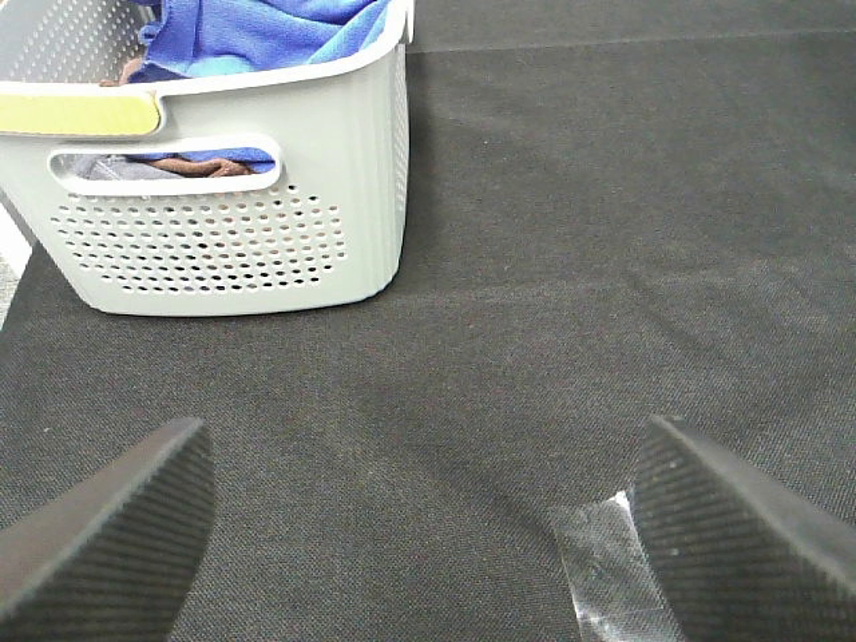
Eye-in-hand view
**How far is the white bin at (301, 234) displaced sideways from the gripper fingers? (in m)**
0.072 metres to the left to line up with the white bin at (301, 234).

**How much reach is still needed along the approach axis to get level with the white bin at (301, 234)? (in m)**
Around 0.291 metres forward.

